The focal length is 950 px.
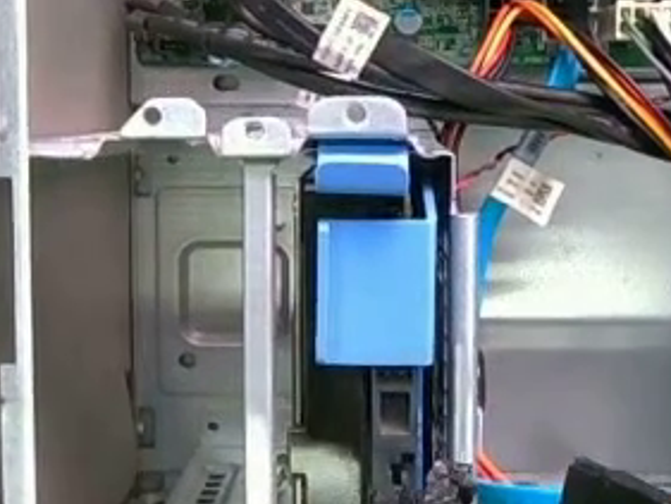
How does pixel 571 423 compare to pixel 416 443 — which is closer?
pixel 416 443

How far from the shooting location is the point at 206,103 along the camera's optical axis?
31.6 centimetres

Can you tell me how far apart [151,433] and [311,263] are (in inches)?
7.17

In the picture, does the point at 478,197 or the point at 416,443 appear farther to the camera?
the point at 478,197

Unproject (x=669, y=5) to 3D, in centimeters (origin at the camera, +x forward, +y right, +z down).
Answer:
(27.1, 9.9, -7.2)

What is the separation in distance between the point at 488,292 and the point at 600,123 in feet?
0.32

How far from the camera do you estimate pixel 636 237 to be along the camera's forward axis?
32.2cm

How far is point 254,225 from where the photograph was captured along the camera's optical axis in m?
0.17

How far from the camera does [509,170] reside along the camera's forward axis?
26.5 centimetres

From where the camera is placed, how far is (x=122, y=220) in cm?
31.1

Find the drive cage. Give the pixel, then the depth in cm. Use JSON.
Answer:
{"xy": [218, 292], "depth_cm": 32.9}

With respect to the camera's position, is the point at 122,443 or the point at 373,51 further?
the point at 122,443

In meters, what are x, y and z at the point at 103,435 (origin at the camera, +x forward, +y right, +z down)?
(0.287, -0.068, 0.054)

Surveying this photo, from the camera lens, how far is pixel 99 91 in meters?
0.27

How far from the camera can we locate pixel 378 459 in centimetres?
17.9

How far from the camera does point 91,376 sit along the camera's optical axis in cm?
27.8

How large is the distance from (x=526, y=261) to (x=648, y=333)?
49 mm

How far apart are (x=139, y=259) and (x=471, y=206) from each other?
0.12 m
